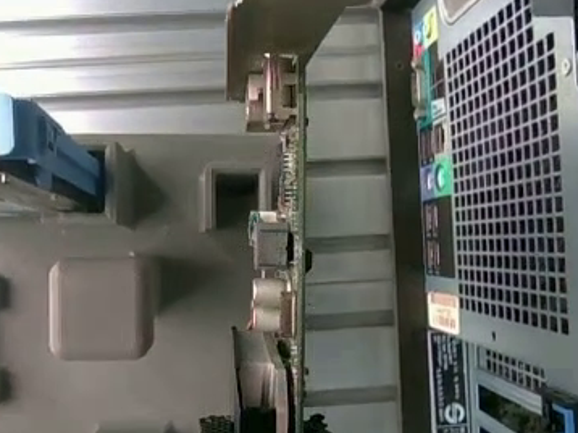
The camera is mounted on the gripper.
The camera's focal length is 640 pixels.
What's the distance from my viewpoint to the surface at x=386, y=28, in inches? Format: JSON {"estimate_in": 12.9}
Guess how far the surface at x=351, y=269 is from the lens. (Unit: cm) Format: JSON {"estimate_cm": 33.5}
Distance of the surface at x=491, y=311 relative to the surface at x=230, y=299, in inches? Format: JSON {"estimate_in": 5.1}
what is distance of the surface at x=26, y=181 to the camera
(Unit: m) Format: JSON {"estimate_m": 0.184}
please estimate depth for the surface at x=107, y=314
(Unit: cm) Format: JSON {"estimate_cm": 17.8}
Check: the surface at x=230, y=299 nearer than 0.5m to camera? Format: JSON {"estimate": true}
